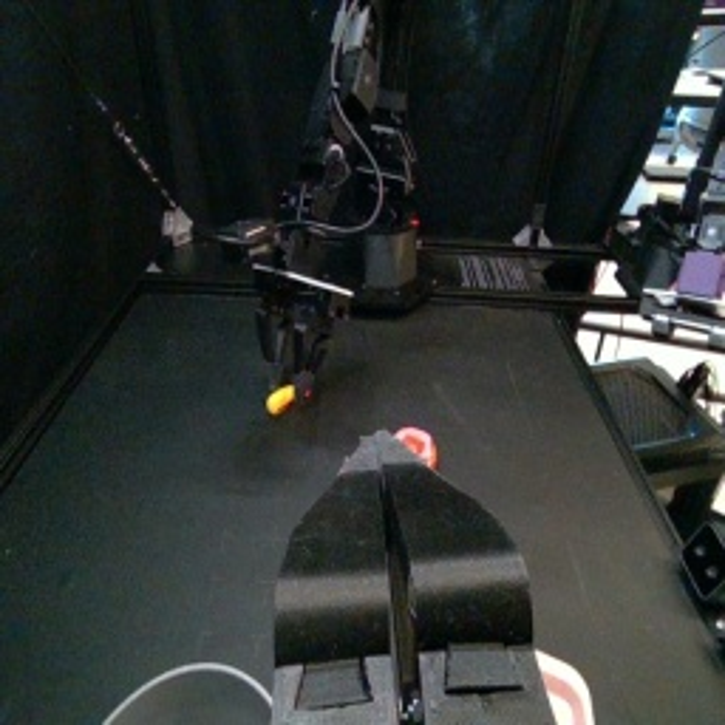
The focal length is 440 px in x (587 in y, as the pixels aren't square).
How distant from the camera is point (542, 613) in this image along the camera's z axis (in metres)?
0.427
